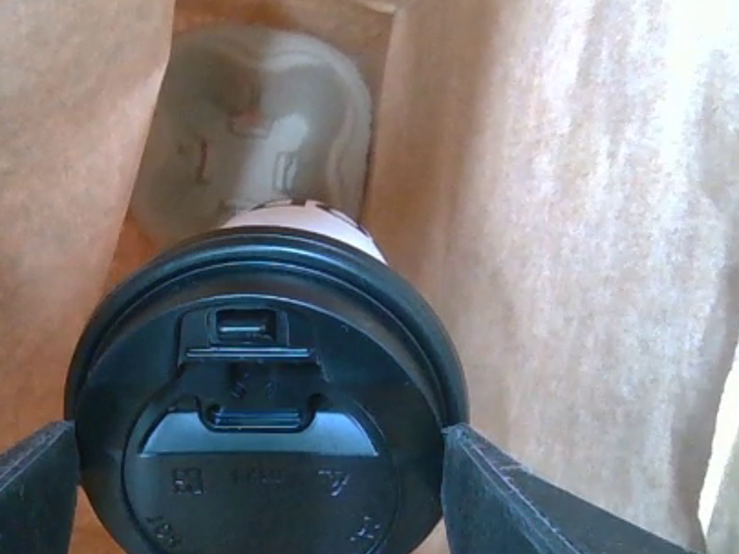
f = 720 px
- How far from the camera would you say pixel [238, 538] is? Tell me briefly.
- Maybe 14.4 cm.
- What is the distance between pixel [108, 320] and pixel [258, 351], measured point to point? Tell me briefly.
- Around 3.0 cm.
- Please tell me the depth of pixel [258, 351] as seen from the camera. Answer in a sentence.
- That's 13.4 cm.
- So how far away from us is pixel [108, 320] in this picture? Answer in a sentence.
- Pixel [108, 320] sits about 13.5 cm away.
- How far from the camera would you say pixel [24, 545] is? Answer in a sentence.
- It's about 9.9 cm away.
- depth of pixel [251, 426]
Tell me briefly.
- Looks like 13.7 cm.
